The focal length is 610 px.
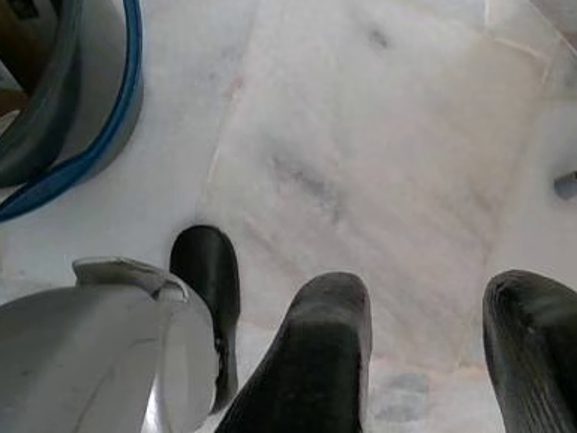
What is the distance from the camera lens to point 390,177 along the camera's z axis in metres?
0.673

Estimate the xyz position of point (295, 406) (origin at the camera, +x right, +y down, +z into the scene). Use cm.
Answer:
(0.1, 1.9, 6.1)

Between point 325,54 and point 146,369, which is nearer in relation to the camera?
point 146,369

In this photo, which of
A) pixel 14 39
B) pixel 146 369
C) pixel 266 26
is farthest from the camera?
pixel 266 26

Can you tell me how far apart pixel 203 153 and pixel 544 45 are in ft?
1.310

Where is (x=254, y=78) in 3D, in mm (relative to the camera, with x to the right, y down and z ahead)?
(-36, -147, 663)

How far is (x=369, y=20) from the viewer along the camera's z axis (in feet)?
2.179

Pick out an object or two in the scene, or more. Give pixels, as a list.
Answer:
- bin (86, 90)

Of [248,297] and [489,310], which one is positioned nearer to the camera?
[489,310]

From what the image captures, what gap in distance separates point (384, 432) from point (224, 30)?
1.568 feet

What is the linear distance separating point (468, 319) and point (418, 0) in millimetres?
360

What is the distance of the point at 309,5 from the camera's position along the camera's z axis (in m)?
0.661

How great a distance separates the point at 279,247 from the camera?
0.673 metres

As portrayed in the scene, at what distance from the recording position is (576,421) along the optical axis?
0.060 metres

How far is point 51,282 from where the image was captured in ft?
2.189

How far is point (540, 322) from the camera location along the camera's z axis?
73mm

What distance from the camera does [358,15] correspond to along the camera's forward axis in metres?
0.663

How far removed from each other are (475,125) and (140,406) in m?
0.548
